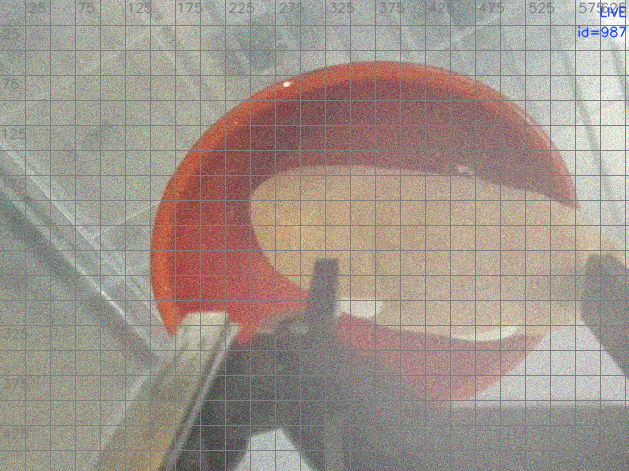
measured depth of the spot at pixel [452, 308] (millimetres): 165
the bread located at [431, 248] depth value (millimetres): 163
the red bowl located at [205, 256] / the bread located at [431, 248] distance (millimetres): 105
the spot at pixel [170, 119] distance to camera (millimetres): 238
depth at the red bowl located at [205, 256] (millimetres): 231
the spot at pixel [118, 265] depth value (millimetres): 272
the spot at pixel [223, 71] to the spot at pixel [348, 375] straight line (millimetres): 168
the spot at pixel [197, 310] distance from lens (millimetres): 229
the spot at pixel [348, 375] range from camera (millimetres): 95
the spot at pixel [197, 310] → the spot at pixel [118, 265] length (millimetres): 65
